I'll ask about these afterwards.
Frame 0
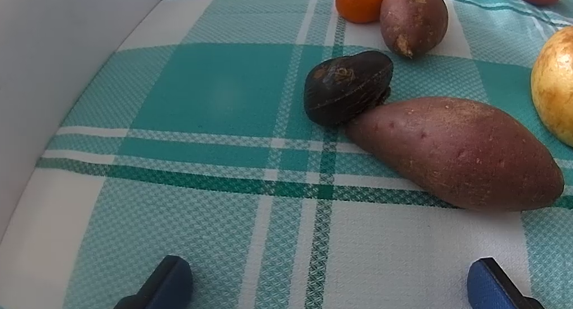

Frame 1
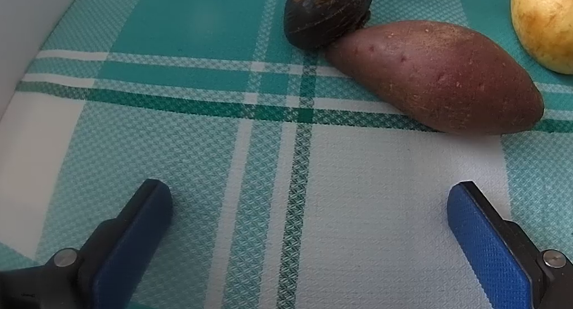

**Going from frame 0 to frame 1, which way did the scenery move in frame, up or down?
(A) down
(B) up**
(B)

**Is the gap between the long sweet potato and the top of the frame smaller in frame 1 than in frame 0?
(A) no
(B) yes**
(B)

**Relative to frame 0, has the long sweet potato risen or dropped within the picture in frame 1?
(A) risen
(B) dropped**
(A)

